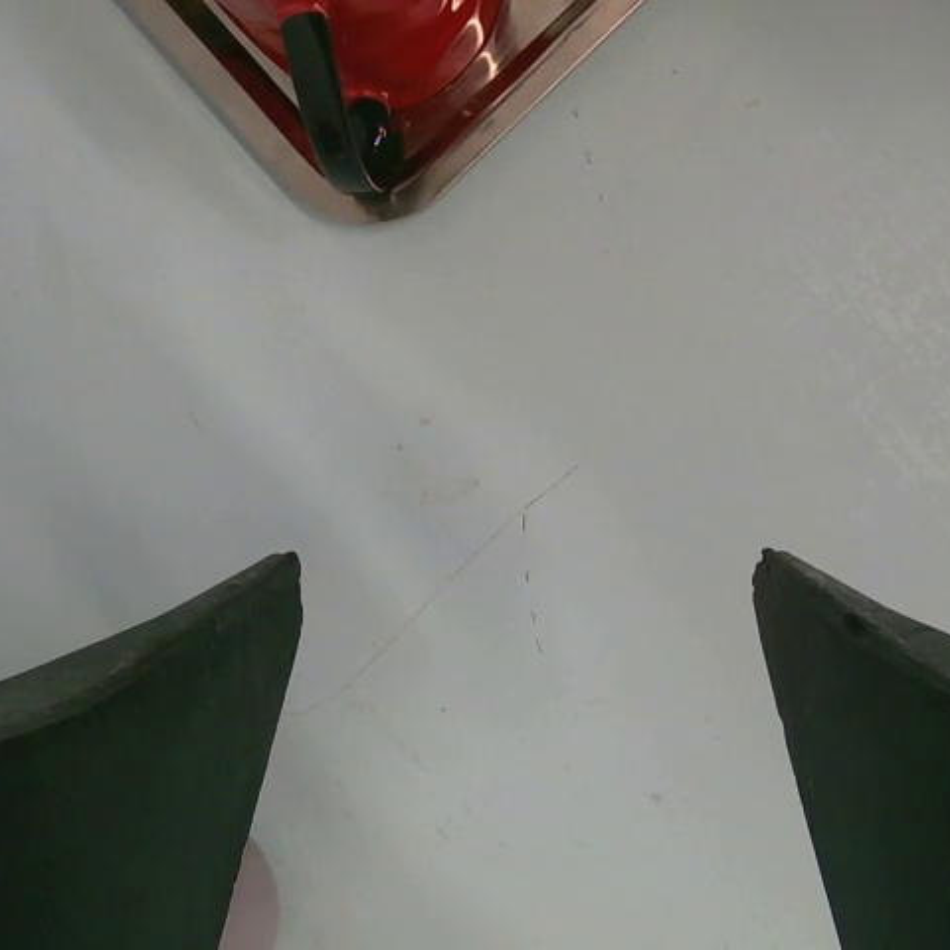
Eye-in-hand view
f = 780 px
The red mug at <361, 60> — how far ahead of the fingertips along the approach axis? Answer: Ignoring sideways offset, the red mug at <361, 60> is ahead of the fingertips along the gripper's axis by 15.9 cm.
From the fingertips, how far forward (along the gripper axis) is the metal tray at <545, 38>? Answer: Along the gripper's pointing direction, the metal tray at <545, 38> lies ahead of the fingertips by 19.6 cm.
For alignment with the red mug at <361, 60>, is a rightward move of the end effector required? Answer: Nope
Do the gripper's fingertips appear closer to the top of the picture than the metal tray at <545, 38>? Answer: Nope.
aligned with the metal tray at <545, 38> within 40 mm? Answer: Yep
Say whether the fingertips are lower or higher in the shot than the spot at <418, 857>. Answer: The fingertips are higher in the shot.
